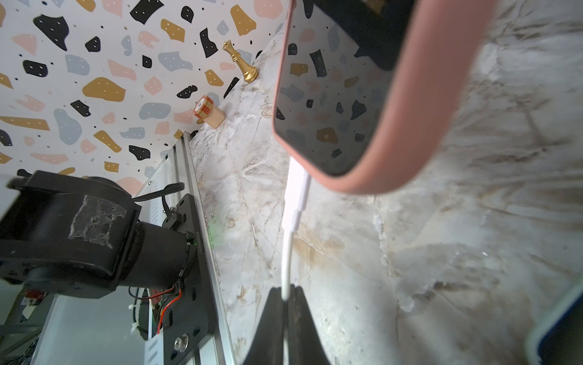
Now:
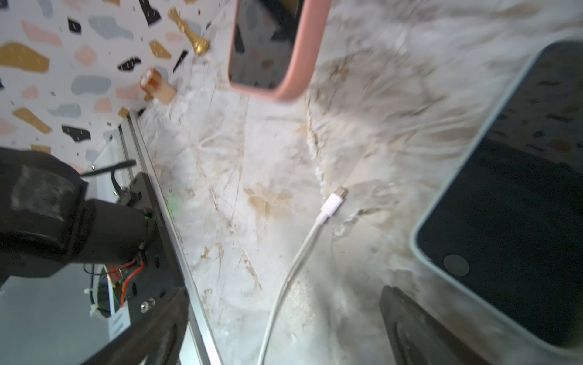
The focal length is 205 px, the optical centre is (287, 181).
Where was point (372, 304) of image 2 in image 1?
out of view
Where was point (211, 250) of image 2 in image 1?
[248, 292]
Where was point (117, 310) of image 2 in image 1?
[153, 335]
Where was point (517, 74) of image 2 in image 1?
out of view
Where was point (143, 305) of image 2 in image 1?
[177, 341]
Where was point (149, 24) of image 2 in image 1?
[207, 56]
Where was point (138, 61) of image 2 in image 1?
[195, 89]
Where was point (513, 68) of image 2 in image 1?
out of view
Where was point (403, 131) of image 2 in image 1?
[500, 182]
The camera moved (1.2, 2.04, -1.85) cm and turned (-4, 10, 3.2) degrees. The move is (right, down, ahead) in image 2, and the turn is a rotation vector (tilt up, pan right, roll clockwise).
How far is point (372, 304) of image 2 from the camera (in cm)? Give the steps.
Same point in image 1: out of view, so can't triangulate
Depth by eye: about 12.9 cm
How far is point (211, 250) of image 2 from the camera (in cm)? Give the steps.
Same point in image 1: (248, 292)
Lens distortion: small, but non-square pixels can throw off triangulation
Depth by eye: about 20.6 cm
